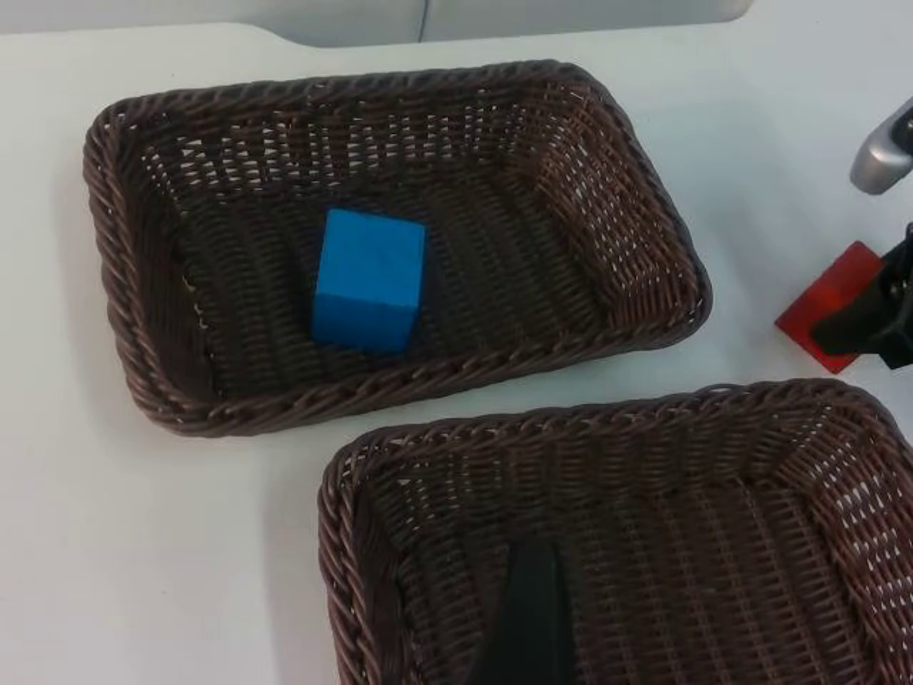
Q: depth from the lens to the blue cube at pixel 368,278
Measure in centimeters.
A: 41.9 cm.
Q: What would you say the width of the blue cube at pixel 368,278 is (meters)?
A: 0.049 m.
